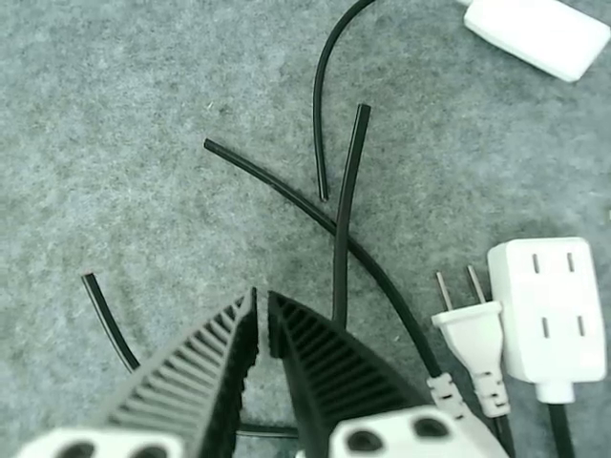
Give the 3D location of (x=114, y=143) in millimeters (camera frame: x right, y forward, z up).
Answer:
(-70, 168, 31)

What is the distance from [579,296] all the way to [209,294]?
0.12m

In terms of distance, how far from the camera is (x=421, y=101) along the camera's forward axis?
16.7 cm

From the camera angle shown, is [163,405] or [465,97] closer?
[163,405]

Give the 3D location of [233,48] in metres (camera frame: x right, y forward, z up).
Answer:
(-0.025, 0.173, 0.070)

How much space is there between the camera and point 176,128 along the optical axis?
169mm

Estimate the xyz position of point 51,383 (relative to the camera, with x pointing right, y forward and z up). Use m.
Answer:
(-0.087, 0.155, -0.057)

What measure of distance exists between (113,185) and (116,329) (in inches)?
2.11

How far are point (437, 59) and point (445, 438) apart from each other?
0.14 metres

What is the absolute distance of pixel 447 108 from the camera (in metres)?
0.17

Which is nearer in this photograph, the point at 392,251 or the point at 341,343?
the point at 341,343

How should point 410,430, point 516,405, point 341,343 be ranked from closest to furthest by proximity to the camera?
point 410,430 < point 341,343 < point 516,405

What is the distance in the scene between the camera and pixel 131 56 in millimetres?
174

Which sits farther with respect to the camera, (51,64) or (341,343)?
(51,64)

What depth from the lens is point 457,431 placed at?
7.4 centimetres

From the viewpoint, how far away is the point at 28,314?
0.522ft

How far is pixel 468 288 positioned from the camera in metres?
0.16

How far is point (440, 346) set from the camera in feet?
0.51

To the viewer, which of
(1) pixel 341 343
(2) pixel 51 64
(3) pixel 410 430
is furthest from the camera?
(2) pixel 51 64

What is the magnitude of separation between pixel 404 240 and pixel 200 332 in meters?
0.09

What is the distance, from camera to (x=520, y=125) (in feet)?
0.54
